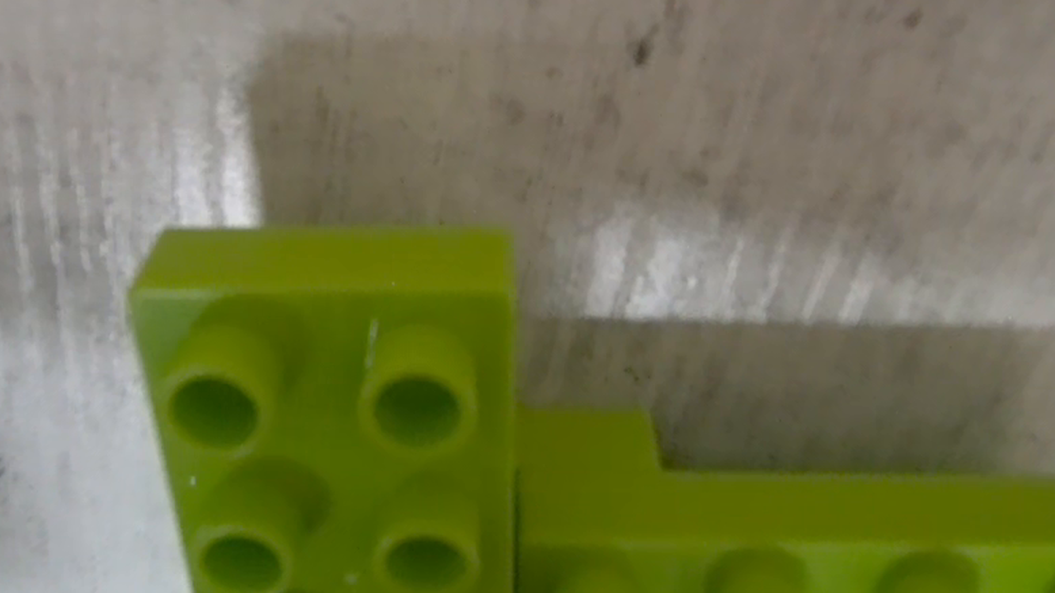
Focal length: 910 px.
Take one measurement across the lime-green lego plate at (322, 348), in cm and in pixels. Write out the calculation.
Physical size ≈ 3.1 cm
Opposite edges: (179, 524), (513, 517)
Size in pixels = sqrt((513 - 179)^2 + (524 - 517)^2) = 334 px
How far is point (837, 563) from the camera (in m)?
0.09
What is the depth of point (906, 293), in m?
0.10
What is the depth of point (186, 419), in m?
0.08
